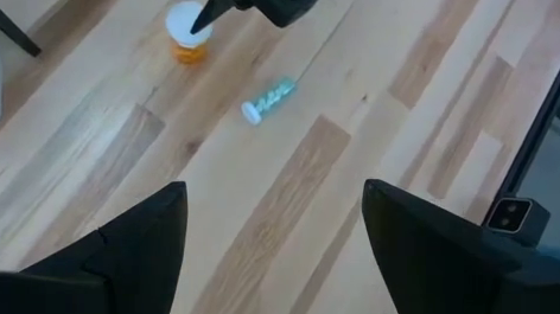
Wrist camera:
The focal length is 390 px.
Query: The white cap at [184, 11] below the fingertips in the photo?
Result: No.
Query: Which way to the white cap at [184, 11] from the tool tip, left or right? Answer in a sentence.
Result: In this image, the white cap at [184, 11] sits on the gripper's left.
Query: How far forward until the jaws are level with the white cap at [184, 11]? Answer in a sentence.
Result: Along where the gripper points, the separation between its tips and the white cap at [184, 11] is 0.296 meters.
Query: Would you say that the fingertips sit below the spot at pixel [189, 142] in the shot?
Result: Yes.
